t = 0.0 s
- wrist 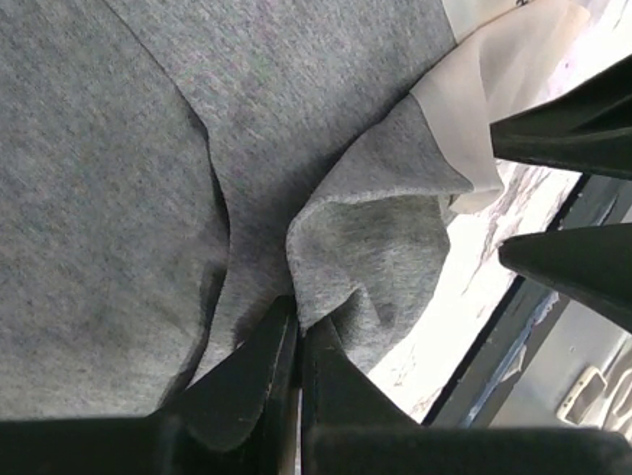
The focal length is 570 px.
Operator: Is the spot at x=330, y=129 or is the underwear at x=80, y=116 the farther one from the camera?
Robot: spot at x=330, y=129
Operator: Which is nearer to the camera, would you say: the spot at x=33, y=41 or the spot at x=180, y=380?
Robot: spot at x=33, y=41
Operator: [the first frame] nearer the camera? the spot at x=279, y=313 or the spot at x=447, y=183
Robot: spot at x=279, y=313
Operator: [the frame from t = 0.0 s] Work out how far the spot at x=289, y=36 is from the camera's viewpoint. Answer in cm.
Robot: 14
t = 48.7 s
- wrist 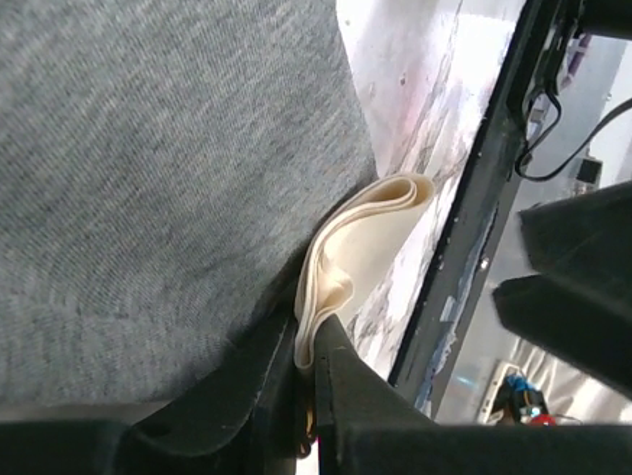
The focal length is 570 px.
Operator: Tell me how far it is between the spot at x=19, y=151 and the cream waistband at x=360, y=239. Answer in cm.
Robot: 9
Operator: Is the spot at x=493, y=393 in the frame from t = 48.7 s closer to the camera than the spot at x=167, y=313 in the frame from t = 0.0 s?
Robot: No.
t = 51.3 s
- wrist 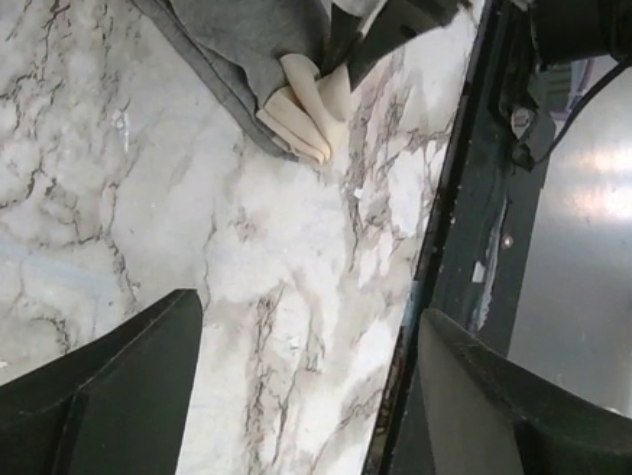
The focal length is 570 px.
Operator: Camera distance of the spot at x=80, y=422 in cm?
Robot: 8
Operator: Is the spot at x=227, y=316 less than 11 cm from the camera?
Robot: No.
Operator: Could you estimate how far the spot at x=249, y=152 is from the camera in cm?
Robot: 27
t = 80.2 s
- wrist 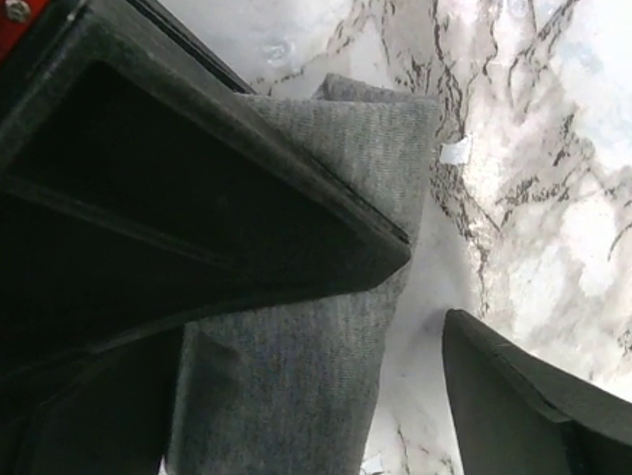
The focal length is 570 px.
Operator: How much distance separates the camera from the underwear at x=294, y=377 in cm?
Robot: 12
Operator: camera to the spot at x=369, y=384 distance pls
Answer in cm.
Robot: 12
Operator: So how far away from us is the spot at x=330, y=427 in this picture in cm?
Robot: 12
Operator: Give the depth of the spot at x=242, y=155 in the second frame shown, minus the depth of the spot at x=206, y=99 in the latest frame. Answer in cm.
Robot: 2
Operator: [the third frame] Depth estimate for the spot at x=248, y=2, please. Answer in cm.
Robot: 25
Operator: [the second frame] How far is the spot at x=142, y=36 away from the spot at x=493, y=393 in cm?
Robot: 65
